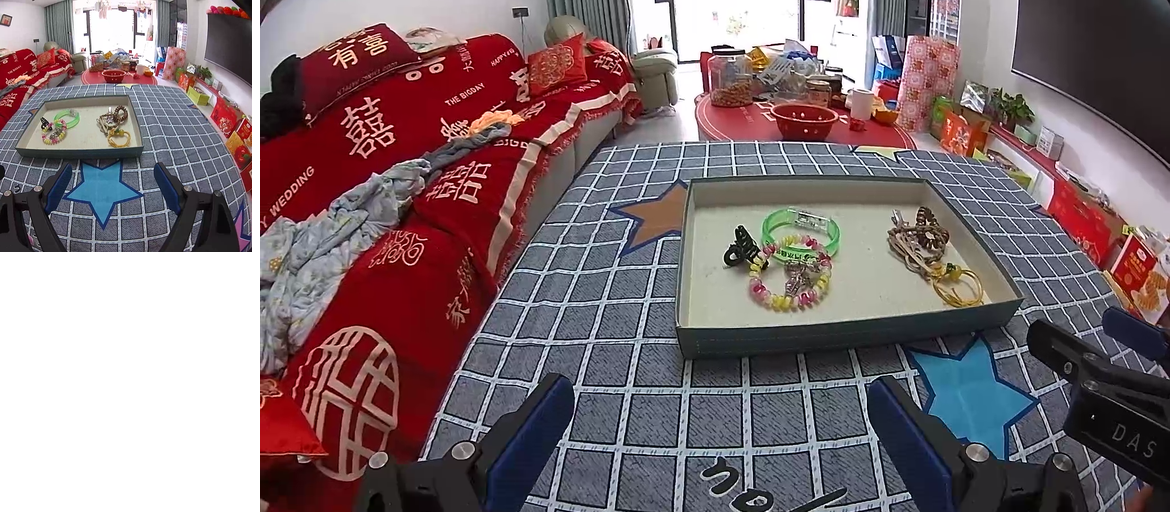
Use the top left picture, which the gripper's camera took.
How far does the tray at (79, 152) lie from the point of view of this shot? 20.3 cm, roughly.
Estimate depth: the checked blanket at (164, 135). Around 29.0 cm.
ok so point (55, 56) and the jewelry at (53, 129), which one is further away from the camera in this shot Farther: point (55, 56)
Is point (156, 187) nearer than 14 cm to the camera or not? No.
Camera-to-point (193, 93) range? The depth is 173.8 cm.
